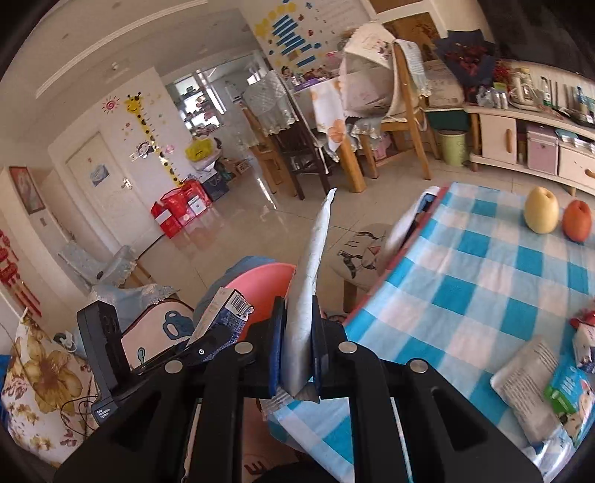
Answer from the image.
Tell me the distance from the camera to point (164, 117). Roughly is fine. Write numbers in words.
Eight feet
How much farther from the camera is point (184, 70) than point (346, 295)? Roughly is fine. Write numbers in words.
Seven feet
What's farther from the viewpoint: point (335, 155) or point (319, 370)?
Point (335, 155)
Given point (267, 387) and point (273, 122), return the one farther from the camera.
Point (273, 122)
